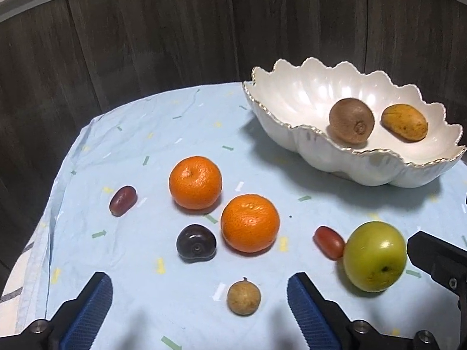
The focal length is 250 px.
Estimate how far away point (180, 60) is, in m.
0.561
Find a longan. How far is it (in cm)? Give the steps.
Pixel: (243, 297)
Edge pixels: (233, 313), (253, 283)
Size in pixels = √((253 − 233)² + (313 − 283)²) = 36 px
Real size ≈ 2.3 cm
Depth = focal length × real size ÷ size in pixels = 250 × 2.3 ÷ 36 = 16.0 cm
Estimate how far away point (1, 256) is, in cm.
47.0
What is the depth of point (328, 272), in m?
0.167
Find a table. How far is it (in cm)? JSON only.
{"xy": [127, 140], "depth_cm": 33.7}
